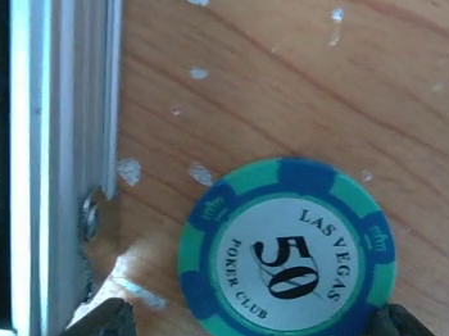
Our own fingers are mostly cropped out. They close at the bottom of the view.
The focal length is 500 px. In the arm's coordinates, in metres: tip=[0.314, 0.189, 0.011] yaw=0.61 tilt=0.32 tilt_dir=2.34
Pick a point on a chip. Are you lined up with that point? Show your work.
Chip: pixel (286, 262)
Where the gripper would land: (258, 322)
Offset right in the picture ≈ 0.006 m
Offset up in the picture ≈ 0.013 m
Picture right, in the arm's axes = (cos(yaw), sin(yaw)) = (cos(0.61), sin(0.61)) = (0.820, 0.573)
Picture up, in the arm's axes = (-sin(yaw), cos(yaw)) = (-0.573, 0.820)
Move = offset right × picture right + offset up × picture up = 0.006 × (0.820, 0.573) + 0.013 × (-0.573, 0.820) = (-0.003, 0.014) m
Goal = tip + move = (0.314, 0.189) + (-0.003, 0.014) = (0.311, 0.203) m
Length of the move = √((-0.003)² + 0.014²) = 0.014 m
Lined up (within 0.02 m)? 0.014 < 0.02, so yes
